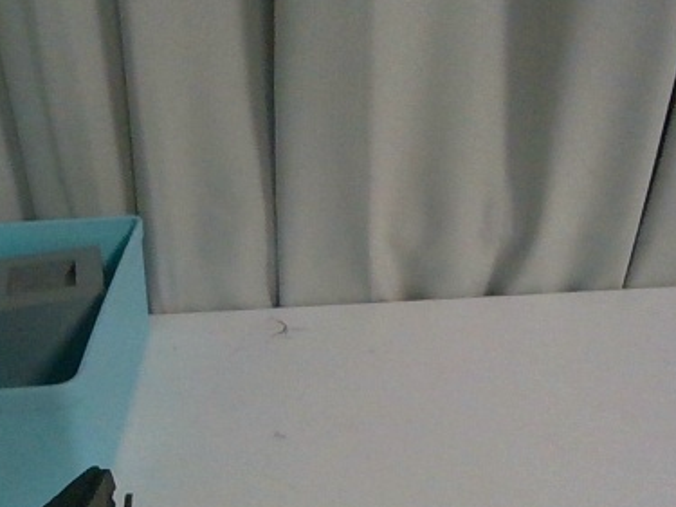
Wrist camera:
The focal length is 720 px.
What is the direct line distance between the spot at pixel (615, 417) and the spot at pixel (134, 464) in centimeters? Just the number.
35
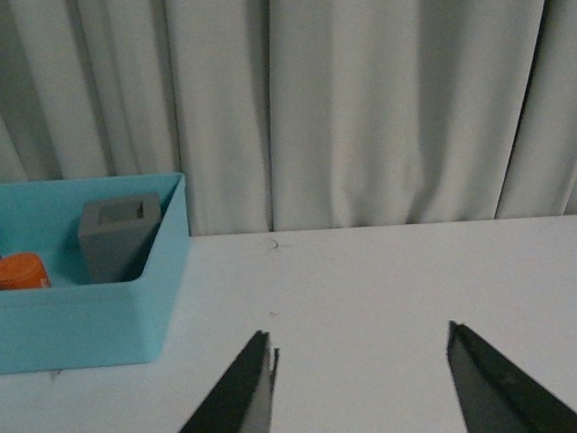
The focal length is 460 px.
What is the direct line distance between the spot at pixel (196, 268) and the spot at pixel (413, 182) in centimeters? Just the number.
32
